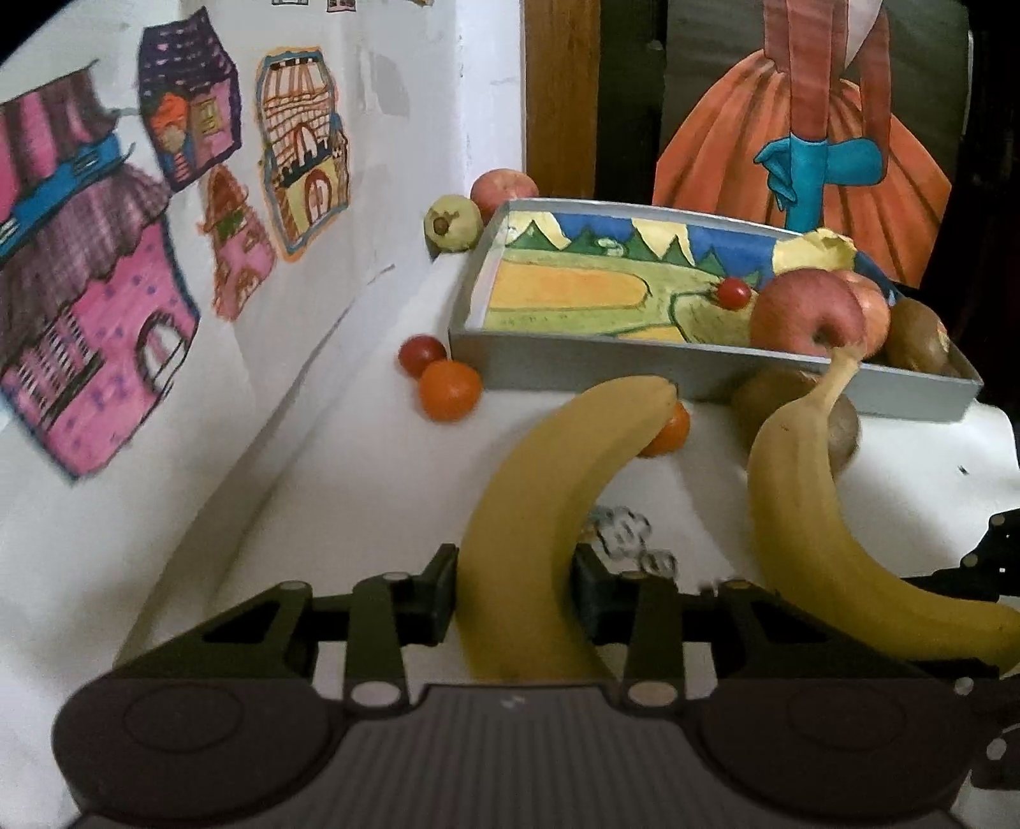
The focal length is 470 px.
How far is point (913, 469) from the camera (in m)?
0.203
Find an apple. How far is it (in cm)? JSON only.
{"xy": [805, 312], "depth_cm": 20.5}
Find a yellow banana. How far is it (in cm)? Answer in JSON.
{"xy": [813, 562], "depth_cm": 12.9}
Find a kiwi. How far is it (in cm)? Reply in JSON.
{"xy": [770, 389], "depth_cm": 19.5}
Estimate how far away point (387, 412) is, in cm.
23.7
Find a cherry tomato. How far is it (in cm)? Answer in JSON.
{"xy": [422, 349], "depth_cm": 24.5}
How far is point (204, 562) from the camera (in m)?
0.153
